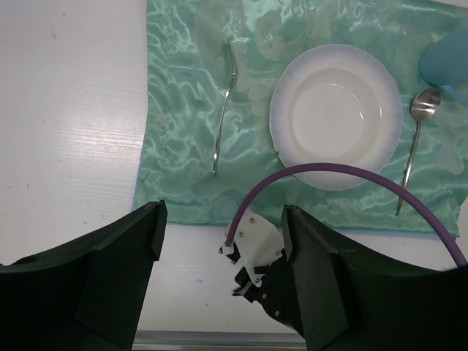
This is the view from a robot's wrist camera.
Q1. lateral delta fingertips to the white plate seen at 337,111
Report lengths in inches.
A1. Right: 6.4 inches.

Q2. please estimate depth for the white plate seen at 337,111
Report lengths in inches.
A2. 17.3 inches.

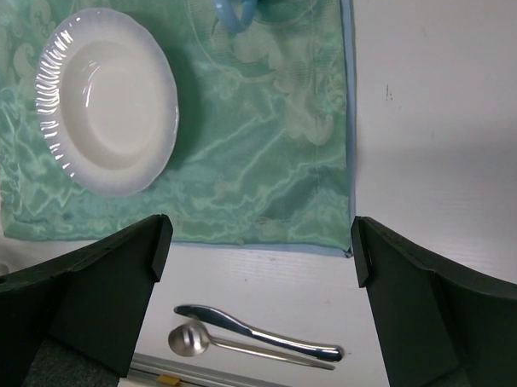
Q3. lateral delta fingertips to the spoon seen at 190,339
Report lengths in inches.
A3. Left: 4.0 inches.

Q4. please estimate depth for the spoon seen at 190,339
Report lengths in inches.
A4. 17.0 inches.

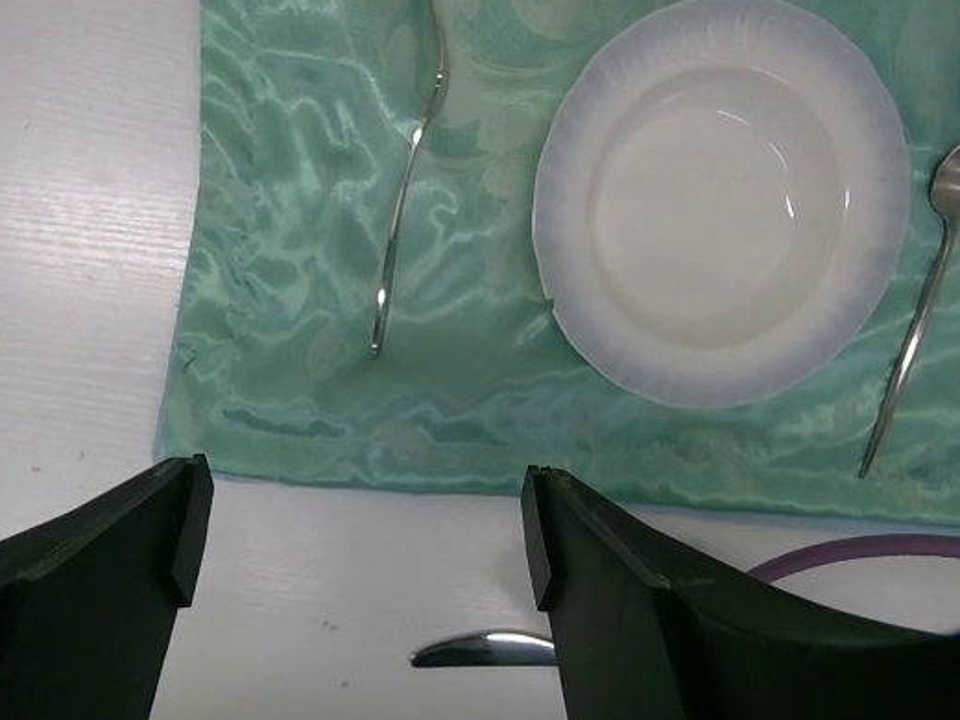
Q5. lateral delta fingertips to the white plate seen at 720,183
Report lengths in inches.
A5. Right: 7.3 inches.

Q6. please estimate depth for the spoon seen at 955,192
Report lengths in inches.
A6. 16.3 inches.

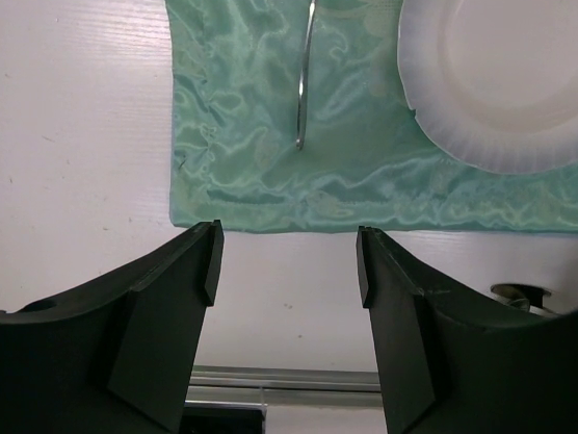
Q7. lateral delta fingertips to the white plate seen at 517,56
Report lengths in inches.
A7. Right: 6.7 inches.

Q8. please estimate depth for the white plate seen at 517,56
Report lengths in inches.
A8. 12.4 inches.

